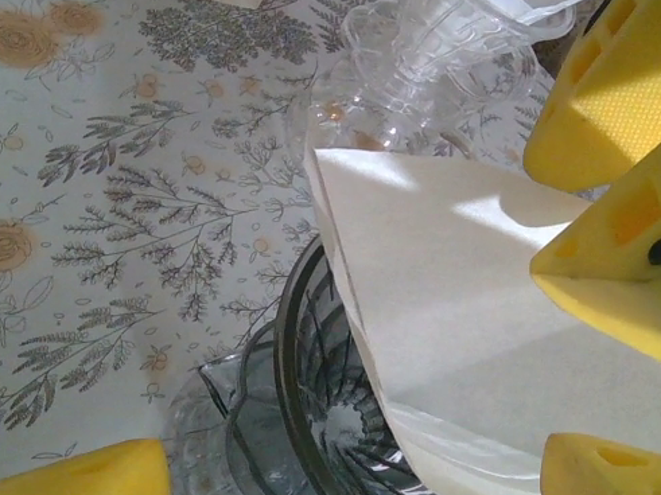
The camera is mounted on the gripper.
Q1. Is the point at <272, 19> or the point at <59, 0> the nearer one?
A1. the point at <59, 0>

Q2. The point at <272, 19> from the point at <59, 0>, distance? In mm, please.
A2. ~157 millimetres

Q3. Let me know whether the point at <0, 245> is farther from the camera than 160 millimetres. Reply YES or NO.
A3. YES

